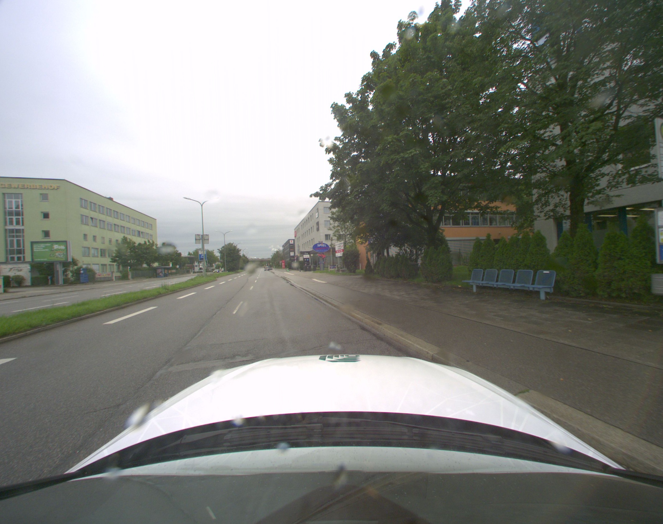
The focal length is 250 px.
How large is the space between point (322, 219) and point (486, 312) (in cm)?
5226

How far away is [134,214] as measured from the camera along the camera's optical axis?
71212mm

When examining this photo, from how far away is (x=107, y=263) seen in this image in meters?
57.4

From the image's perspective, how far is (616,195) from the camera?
9546 millimetres

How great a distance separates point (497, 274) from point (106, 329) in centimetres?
1149

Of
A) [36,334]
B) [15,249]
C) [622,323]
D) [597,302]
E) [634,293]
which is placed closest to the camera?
[622,323]

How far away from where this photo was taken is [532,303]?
20.8 ft

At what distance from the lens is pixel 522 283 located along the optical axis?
717cm

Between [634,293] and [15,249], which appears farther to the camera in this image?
[15,249]

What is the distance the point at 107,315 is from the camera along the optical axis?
866cm

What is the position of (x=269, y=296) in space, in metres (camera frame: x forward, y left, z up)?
(12.48, 3.36, -1.80)

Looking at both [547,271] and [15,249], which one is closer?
[547,271]

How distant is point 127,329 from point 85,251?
63664 millimetres

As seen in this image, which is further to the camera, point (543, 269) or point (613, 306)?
point (543, 269)

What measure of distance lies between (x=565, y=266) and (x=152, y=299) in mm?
16785

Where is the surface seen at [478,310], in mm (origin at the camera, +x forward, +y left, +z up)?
(6270, -3601, -1241)

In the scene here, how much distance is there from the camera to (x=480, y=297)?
7.60 m

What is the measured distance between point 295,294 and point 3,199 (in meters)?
65.0

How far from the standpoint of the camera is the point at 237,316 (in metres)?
7.86

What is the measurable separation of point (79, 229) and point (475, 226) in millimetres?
70074

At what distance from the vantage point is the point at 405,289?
1102 centimetres

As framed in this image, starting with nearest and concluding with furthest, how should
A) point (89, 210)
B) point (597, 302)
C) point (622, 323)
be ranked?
point (622, 323) → point (597, 302) → point (89, 210)

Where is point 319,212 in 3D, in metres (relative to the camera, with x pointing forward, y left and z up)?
(56.50, 3.76, 10.73)
